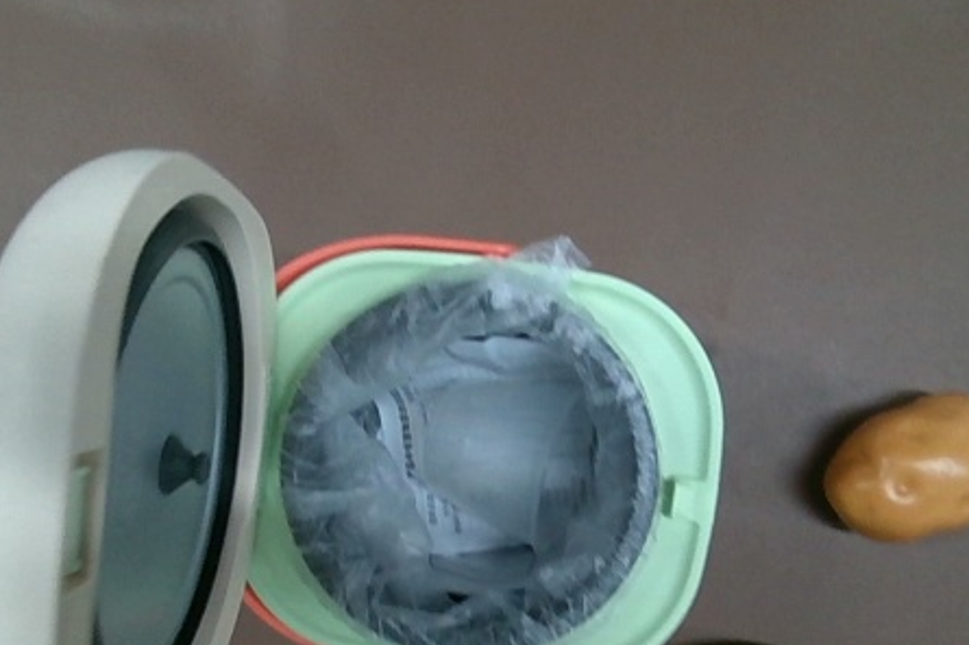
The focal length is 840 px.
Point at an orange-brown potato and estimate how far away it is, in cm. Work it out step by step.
Location: (920, 469)
Edge pixels: (903, 406), (935, 533)
Span in the image = sqrt((935 - 903)**2 + (533 - 406)**2) = 131 px
True span ~ 6.5 cm
Distance = focal length * true span / span in the image = 840 * 6.5 / 131 = 41.7 cm
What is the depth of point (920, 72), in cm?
44.8
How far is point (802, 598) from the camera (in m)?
0.467
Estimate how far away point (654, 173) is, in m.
0.468
